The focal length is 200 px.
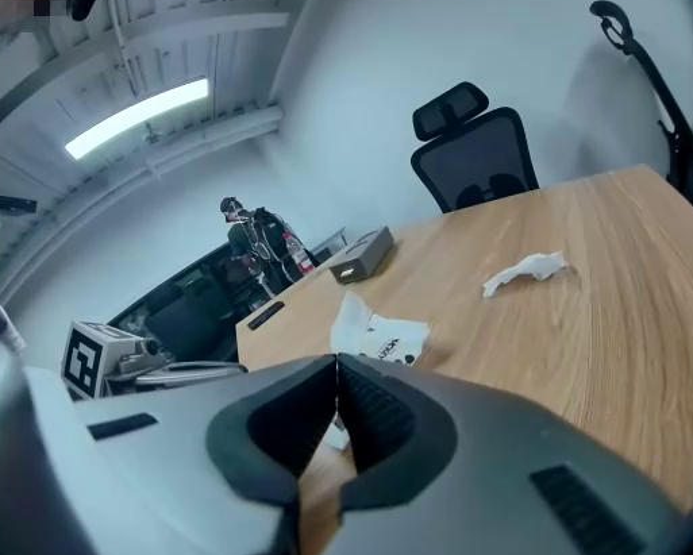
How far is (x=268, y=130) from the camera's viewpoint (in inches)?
82.65

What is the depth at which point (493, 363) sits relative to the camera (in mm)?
174

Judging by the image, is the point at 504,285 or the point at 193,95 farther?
the point at 193,95

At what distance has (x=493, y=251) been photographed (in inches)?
12.99

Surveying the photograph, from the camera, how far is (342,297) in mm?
528

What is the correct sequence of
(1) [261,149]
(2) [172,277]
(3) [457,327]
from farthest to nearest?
(1) [261,149] → (2) [172,277] → (3) [457,327]

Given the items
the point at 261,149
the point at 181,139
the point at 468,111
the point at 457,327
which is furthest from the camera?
the point at 261,149

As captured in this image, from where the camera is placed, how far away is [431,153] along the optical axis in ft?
2.597

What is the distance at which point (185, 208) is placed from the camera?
2.100 meters

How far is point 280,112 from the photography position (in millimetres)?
1945

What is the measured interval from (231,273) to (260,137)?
6.494 ft

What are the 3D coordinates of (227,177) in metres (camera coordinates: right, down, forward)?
(-1.618, -1.345, 2.315)

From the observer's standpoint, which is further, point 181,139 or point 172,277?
point 172,277

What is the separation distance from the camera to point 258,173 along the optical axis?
2501mm

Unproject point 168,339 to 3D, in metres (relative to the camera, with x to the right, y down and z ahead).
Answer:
(-1.462, 0.552, 1.328)

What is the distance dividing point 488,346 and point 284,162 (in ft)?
9.611

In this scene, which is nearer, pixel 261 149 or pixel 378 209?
pixel 378 209

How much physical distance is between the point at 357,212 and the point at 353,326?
1936 mm

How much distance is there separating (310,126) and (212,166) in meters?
1.514

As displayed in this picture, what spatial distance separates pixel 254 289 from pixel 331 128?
224.7 cm

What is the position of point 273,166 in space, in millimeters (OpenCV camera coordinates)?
(-1034, -1571, 2539)

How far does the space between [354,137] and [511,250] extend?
1.684 meters

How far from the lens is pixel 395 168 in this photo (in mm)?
1433
